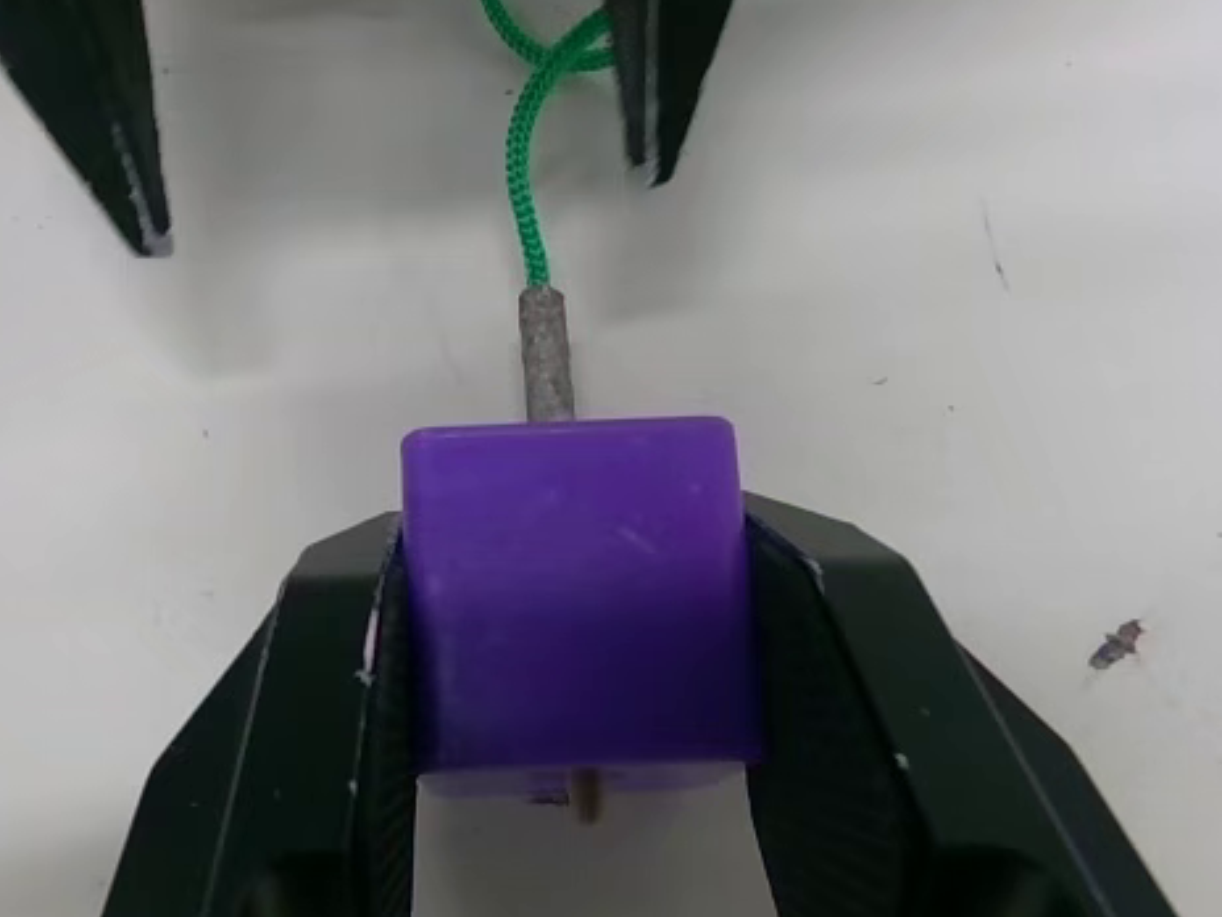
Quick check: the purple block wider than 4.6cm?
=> no
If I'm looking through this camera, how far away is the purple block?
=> 8.1cm
